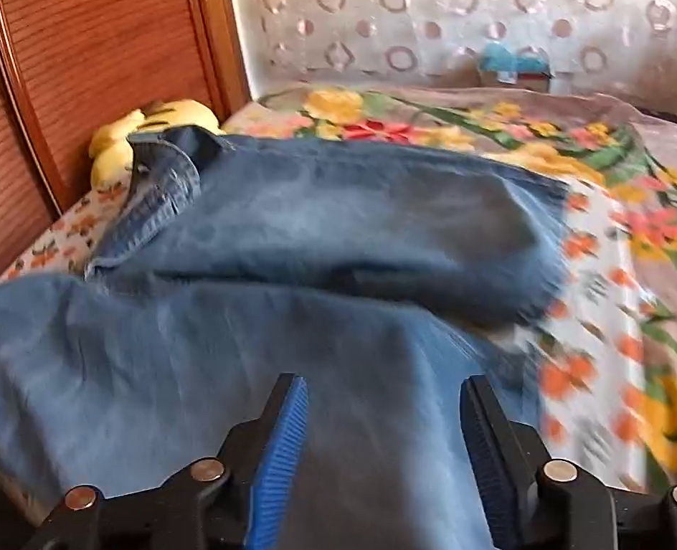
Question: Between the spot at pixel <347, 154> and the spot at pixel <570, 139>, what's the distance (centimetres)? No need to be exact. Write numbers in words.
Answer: eighty-four centimetres

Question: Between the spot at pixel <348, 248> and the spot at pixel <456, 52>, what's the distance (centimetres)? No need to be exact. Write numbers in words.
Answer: one hundred eighty-four centimetres

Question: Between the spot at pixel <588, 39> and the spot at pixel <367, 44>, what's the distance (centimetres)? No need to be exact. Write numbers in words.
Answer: one hundred one centimetres

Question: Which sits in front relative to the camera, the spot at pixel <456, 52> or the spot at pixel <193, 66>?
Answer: the spot at pixel <193, 66>

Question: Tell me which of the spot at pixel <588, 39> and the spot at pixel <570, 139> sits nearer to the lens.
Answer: the spot at pixel <570, 139>

